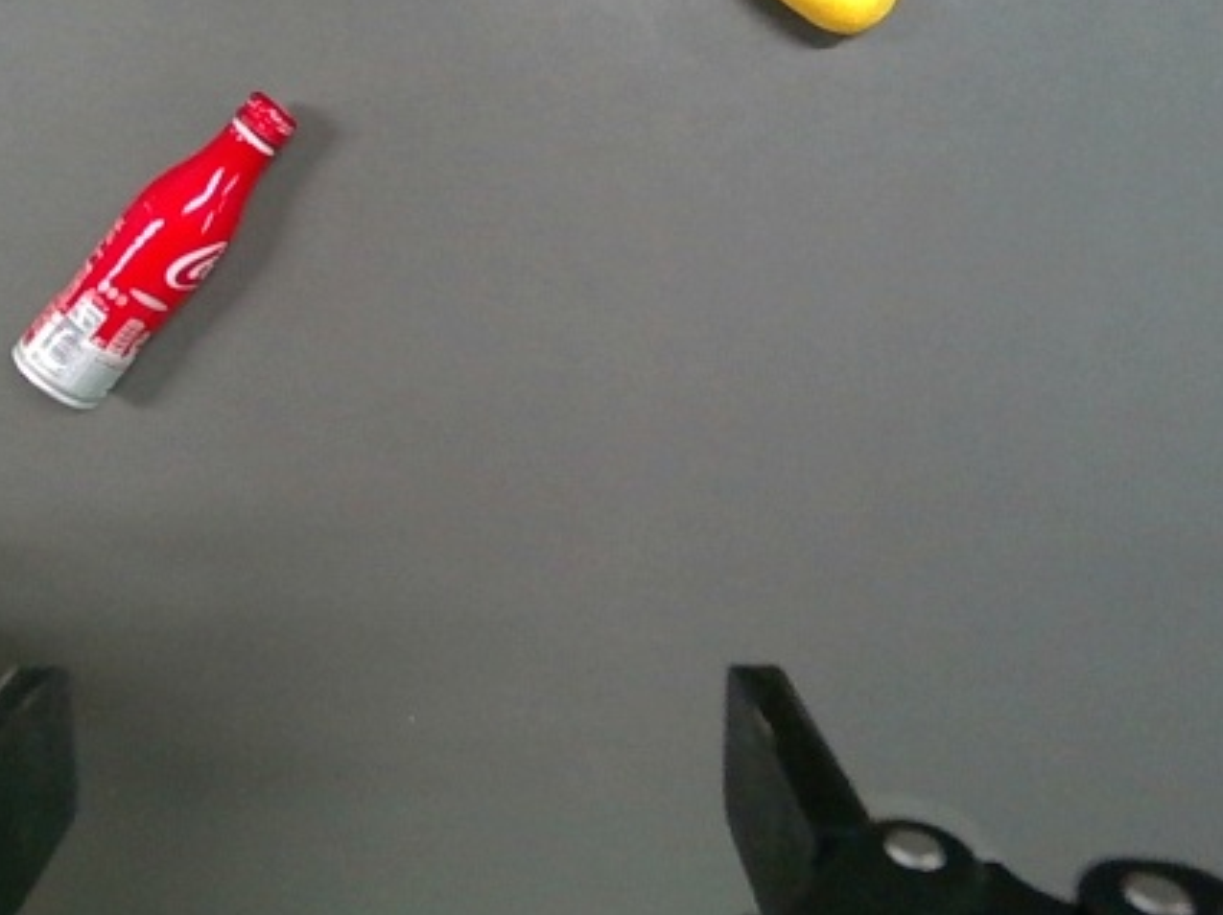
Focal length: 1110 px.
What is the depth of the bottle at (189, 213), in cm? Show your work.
True size ≈ 19.0 cm
Opposite edges: (45, 390), (278, 105)
Size in pixels = sqrt((278 - 45)^2 + (390 - 105)^2) = 368 px
Depth = focal length * true size / size in pixels = 1110 * 19.0 / 368 = 57.3 cm
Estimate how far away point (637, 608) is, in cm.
62.3
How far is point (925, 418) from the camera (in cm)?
61.2
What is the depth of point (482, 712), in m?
0.629
